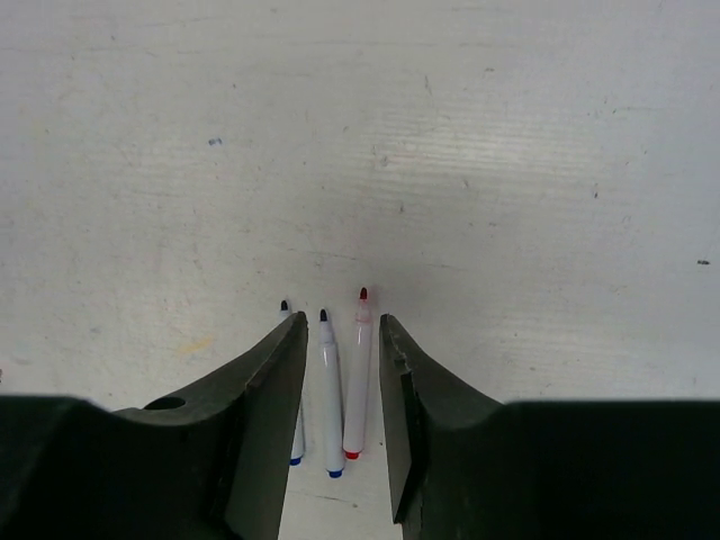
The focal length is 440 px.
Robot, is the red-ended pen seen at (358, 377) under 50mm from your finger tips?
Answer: Nope.
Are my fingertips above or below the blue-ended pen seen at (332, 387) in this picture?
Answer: Above.
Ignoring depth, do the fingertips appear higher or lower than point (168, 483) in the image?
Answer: Higher.
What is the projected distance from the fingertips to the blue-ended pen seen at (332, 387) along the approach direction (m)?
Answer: 0.013m.
